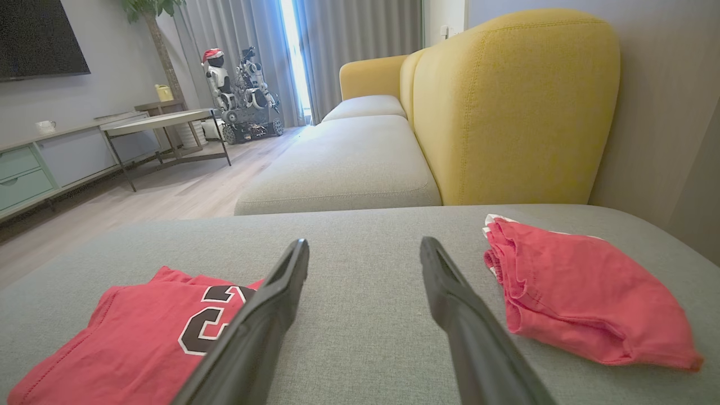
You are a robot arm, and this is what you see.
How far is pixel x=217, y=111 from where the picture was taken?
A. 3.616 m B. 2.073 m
A
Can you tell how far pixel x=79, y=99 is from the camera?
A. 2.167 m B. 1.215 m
A
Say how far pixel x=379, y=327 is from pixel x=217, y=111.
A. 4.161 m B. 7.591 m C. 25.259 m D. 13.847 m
A
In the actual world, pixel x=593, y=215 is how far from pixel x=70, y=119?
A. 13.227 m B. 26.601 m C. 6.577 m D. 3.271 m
D
